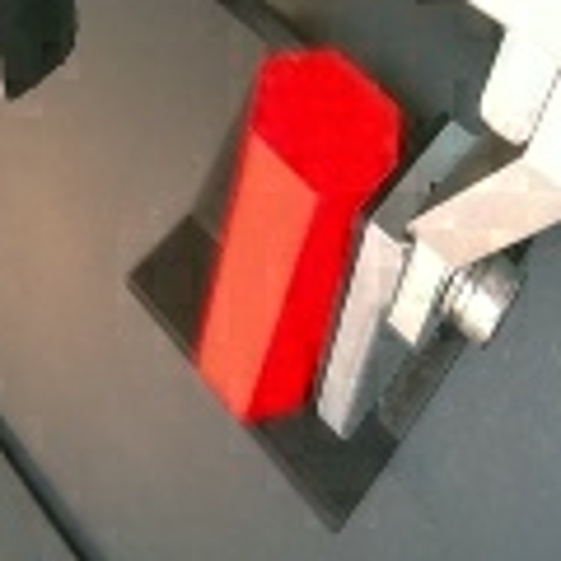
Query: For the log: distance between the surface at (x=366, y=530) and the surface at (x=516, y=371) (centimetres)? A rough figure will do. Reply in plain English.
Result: About 8 cm, straight-line.
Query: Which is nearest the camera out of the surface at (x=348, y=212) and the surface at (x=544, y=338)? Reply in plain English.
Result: Should be the surface at (x=348, y=212).
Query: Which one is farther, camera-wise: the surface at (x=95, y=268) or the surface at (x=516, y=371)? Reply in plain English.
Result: It's the surface at (x=95, y=268).
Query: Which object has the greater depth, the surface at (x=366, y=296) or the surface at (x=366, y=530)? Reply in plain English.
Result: The surface at (x=366, y=530) sits farther back.
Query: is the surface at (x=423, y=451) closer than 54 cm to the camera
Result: Yes
